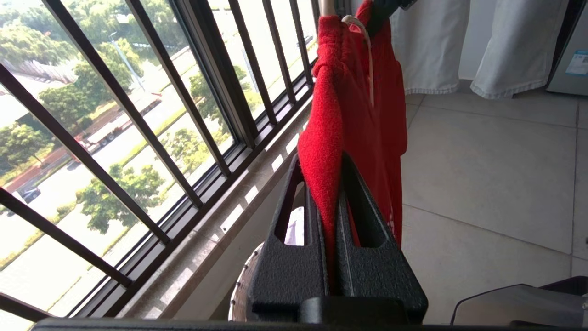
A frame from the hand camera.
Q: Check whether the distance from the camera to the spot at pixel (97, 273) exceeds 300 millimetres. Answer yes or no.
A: Yes
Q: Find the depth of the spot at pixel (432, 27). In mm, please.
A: Around 788 millimetres.
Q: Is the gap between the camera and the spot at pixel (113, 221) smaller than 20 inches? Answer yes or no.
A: No
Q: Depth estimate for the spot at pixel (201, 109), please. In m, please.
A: 0.877 metres, roughly.
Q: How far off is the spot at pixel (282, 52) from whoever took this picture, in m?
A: Its depth is about 1.010 metres.
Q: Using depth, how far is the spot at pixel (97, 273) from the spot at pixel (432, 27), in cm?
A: Best guess: 105.7 centimetres.
